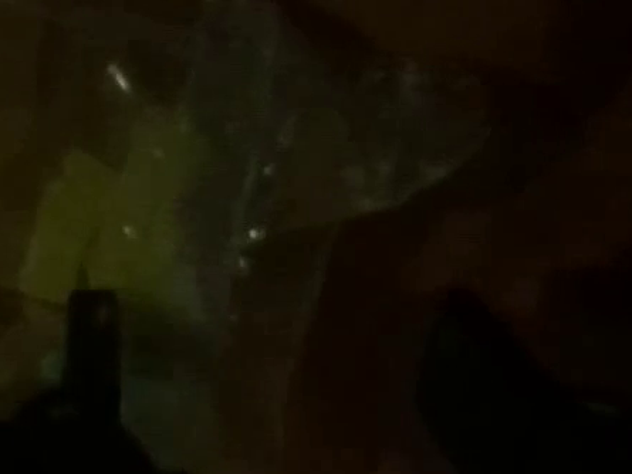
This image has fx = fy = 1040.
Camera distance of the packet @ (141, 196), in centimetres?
roughly 17.0 centimetres
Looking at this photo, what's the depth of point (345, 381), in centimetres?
roughly 21.7 centimetres
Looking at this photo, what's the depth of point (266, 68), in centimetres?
roughly 16.8 centimetres
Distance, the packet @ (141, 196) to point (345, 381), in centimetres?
roughly 6.9 centimetres
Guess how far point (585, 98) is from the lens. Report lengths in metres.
roughly 0.197 metres
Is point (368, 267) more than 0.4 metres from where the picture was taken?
no
